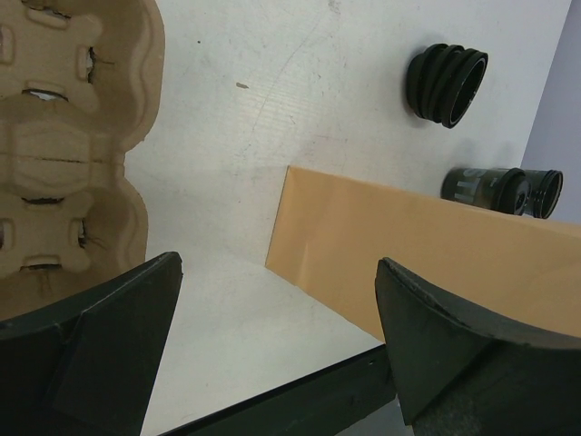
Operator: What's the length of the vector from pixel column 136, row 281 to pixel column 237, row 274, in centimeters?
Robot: 25.5 cm
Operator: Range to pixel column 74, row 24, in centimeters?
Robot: 20.6 cm
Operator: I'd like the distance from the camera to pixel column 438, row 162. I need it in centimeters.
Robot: 54.6 cm
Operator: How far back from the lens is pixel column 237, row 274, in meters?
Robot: 0.363 m
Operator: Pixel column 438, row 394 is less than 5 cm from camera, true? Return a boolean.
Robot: false
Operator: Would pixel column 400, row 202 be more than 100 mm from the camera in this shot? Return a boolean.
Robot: true
